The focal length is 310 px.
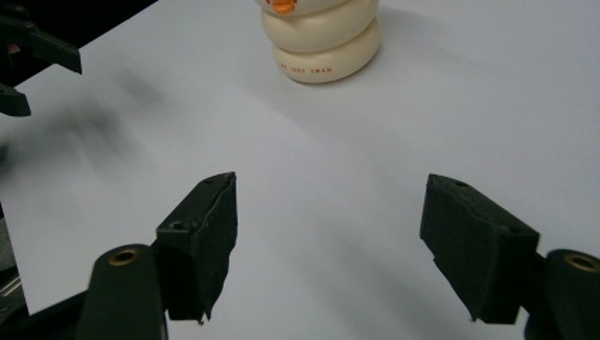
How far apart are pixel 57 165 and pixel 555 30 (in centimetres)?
48.0

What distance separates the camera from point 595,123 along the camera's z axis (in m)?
0.191

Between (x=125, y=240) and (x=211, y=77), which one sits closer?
(x=125, y=240)

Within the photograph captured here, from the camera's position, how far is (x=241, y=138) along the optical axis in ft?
0.885

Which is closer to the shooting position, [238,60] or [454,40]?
[454,40]

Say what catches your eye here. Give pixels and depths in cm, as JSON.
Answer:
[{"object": "cup", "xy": [321, 38], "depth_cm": 24.0}]

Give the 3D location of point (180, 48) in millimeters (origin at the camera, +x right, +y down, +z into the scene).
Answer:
(-156, -158, 400)

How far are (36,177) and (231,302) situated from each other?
277mm

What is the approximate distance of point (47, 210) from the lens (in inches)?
11.21

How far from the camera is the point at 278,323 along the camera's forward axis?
17.2 cm

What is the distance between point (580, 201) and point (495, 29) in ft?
0.568

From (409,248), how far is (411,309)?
3.3 cm

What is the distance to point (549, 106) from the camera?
0.676ft

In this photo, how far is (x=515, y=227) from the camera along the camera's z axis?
6.8cm

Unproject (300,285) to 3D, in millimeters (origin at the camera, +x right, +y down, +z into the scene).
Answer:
(1, 68, 181)

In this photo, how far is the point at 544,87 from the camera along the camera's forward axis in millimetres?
217

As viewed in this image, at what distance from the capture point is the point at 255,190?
0.231m

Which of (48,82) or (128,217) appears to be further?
(48,82)
